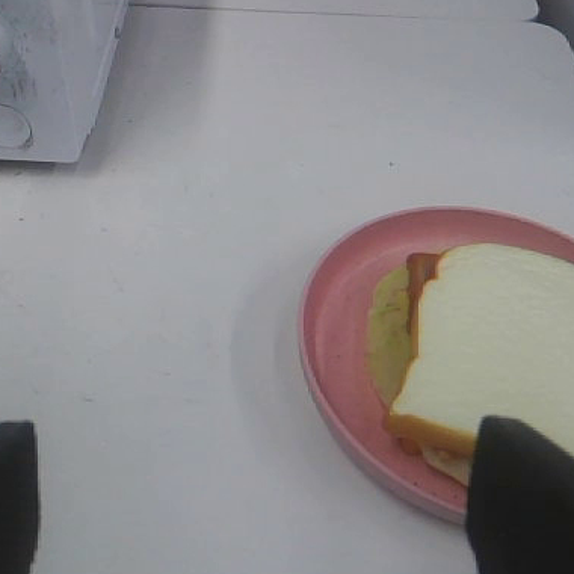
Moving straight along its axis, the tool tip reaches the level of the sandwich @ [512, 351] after 0.242 metres.
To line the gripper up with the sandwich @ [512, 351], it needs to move 0.136 metres to the right.
